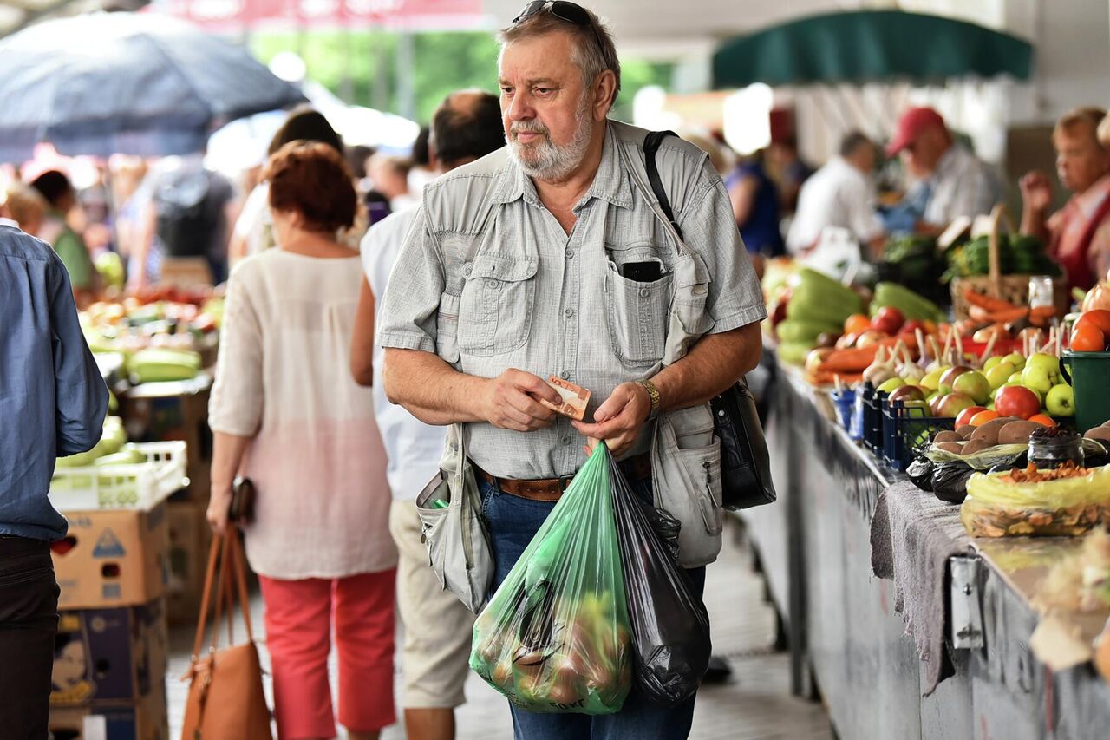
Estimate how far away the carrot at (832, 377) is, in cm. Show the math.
Opposite edges: (806, 378), (861, 378)
Real span ≈ 19.1 cm
Span in pixels = 861 − 806 = 55 px
Focal length ≈ 1520 px
Distance from the camera = focal length × real span / span in pixels = 1520 × 19.1 / 55 = 527.9 cm
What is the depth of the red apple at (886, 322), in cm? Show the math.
Opposite edges: (870, 319), (906, 319)
Real span ≈ 12.9 cm
Span in pixels = 906 − 870 = 36 px
Distance from the camera = focal length × real span / span in pixels = 1520 × 12.9 / 36 = 544.7 cm
